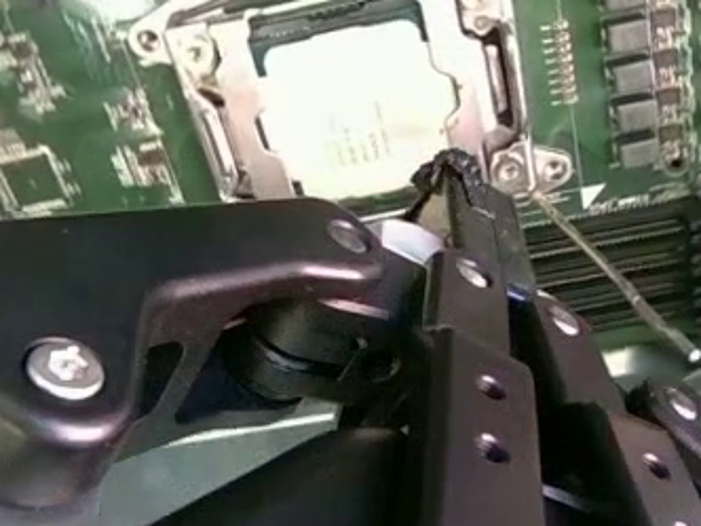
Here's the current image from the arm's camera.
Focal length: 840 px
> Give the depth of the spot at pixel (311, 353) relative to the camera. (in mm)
About 114mm.
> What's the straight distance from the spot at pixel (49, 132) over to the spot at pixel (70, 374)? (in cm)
approx 16.9cm
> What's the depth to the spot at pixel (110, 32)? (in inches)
Approximately 8.3in.
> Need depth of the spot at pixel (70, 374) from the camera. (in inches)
2.9in from the camera.
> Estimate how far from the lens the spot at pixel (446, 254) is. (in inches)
It's roughly 5.0in from the lens.
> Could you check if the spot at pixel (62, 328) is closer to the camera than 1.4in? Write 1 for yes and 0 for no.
0
